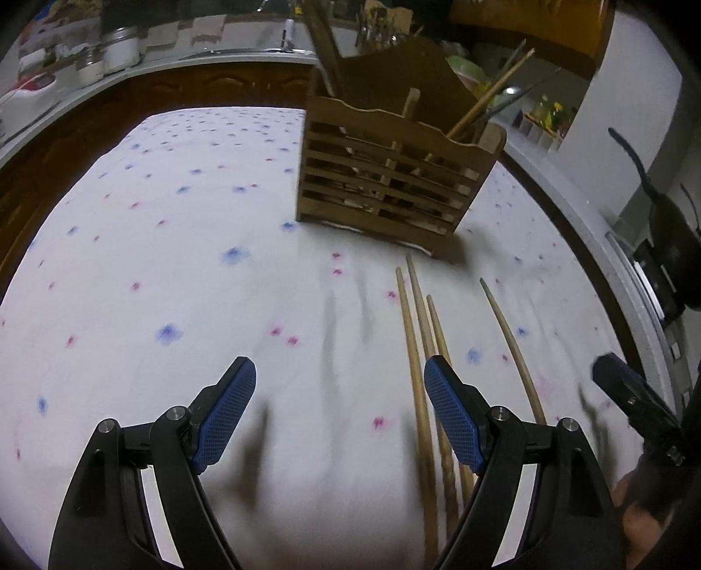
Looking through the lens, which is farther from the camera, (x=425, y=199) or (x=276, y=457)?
(x=425, y=199)

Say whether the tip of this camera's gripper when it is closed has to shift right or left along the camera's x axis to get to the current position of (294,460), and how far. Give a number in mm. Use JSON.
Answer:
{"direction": "left", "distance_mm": 23}

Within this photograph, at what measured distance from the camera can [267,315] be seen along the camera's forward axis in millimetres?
176

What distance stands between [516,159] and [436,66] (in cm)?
50.2

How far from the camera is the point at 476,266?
0.819 feet

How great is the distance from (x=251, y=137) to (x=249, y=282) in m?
0.26

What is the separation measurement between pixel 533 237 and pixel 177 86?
4.574 ft

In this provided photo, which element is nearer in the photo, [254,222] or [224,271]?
[224,271]

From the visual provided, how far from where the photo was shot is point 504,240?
29.3 cm

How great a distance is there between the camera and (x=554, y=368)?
191mm

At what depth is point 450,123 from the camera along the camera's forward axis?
192 mm

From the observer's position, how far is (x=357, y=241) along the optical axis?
0.770 feet

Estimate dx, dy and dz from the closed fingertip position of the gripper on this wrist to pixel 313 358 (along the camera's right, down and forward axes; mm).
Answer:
(-15, 9, 34)

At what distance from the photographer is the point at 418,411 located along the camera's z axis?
153 millimetres

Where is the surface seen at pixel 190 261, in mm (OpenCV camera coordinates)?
(-114, -20, 188)

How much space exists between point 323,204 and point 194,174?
0.16m

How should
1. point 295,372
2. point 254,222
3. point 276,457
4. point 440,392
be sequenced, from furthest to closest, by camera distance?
point 254,222 → point 295,372 → point 276,457 → point 440,392

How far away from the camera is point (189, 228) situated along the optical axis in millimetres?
207

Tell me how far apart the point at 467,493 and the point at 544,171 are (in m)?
0.67

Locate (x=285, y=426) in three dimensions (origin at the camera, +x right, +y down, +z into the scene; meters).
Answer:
(-0.030, 0.077, 0.136)

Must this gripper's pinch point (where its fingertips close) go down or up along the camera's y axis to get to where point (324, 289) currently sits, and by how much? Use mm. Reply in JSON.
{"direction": "up", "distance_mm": 34}

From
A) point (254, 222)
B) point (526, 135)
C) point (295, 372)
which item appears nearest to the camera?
point (295, 372)

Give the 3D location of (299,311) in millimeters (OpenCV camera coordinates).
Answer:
(-26, 16, 182)

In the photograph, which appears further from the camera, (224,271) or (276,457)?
(224,271)

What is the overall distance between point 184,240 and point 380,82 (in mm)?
213

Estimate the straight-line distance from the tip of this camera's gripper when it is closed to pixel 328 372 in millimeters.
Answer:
35

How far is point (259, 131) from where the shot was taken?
346 mm
